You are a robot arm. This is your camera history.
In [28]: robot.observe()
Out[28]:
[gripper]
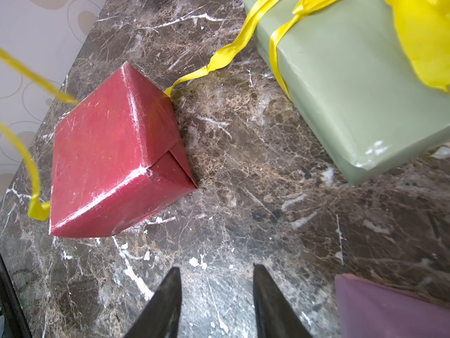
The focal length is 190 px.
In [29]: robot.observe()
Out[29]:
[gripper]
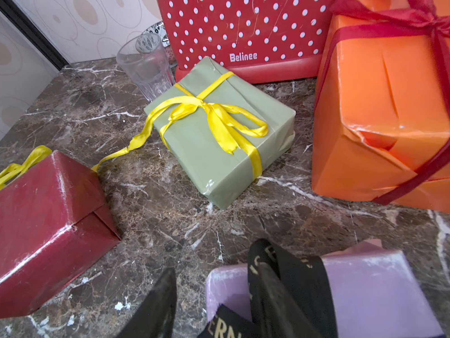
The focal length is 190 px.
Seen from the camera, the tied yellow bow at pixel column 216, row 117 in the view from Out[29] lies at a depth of 9 inches.
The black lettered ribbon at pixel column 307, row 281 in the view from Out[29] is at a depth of 5 inches.
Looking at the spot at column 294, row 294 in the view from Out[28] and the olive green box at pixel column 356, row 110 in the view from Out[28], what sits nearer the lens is the olive green box at pixel column 356, row 110 in the view from Out[28].
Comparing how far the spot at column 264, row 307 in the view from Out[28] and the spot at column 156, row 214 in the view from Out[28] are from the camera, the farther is the spot at column 156, row 214 in the view from Out[28].
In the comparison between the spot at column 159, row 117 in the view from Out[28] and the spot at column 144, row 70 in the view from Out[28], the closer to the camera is the spot at column 159, row 117 in the view from Out[28].
